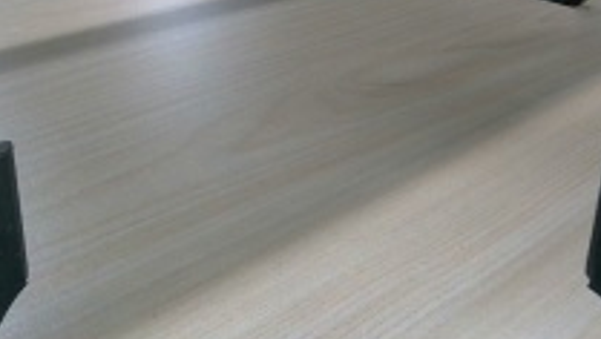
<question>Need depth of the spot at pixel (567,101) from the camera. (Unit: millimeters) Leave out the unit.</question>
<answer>304</answer>
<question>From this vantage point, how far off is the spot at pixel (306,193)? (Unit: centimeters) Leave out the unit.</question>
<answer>22.9</answer>
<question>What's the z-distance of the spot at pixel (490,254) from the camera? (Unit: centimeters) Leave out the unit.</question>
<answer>20.8</answer>
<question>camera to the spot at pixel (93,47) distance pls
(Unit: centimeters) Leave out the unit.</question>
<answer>33.4</answer>
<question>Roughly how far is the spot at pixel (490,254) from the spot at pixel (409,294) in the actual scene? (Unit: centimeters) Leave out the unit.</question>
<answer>3.5</answer>
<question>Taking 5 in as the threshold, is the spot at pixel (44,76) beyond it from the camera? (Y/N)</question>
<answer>Y</answer>
